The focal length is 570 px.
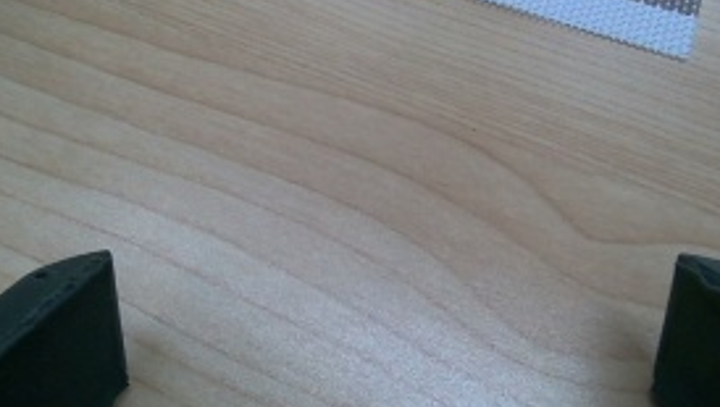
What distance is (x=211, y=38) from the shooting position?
0.445 feet

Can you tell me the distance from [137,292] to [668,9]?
138 mm

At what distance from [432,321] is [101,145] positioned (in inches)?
3.07

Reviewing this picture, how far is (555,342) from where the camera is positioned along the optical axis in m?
0.102

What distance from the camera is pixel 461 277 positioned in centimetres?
10.8

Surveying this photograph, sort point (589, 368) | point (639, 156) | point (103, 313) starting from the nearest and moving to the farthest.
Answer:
1. point (103, 313)
2. point (589, 368)
3. point (639, 156)

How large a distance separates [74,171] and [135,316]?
36 millimetres

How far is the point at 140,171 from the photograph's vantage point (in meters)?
0.117

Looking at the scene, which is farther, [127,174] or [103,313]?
[127,174]

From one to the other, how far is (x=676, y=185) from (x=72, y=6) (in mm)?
144

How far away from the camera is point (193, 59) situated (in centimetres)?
13.2

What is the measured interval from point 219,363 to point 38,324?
0.039 meters

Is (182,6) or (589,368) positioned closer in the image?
(589,368)

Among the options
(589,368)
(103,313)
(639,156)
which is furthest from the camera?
(639,156)

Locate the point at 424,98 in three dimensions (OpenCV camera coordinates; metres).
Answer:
(0.014, -0.023, 0.128)

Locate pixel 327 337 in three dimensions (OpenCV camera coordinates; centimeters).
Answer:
(-0.6, 2.4, 10.1)

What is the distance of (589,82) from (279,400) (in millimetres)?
96

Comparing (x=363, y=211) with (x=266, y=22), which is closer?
(x=363, y=211)

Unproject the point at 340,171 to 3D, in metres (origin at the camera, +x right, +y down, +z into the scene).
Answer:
(-0.004, -0.006, 0.118)

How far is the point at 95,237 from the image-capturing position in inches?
4.31

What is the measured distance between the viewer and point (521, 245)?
0.365 ft

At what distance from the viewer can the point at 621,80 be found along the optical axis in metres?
0.133

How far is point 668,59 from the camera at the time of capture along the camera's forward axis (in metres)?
0.136
